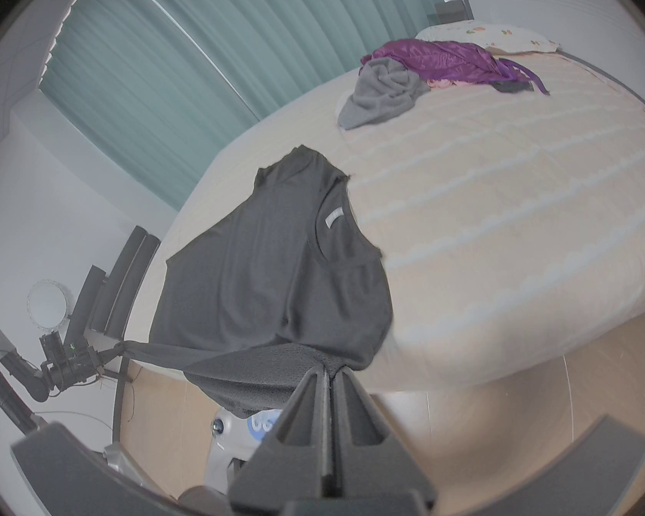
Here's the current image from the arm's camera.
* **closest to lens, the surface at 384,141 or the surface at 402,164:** surface at 402,164
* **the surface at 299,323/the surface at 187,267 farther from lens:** surface at 187,267
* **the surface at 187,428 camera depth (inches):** 27.7
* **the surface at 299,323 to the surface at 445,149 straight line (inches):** 12.6
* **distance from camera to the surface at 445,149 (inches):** 9.8
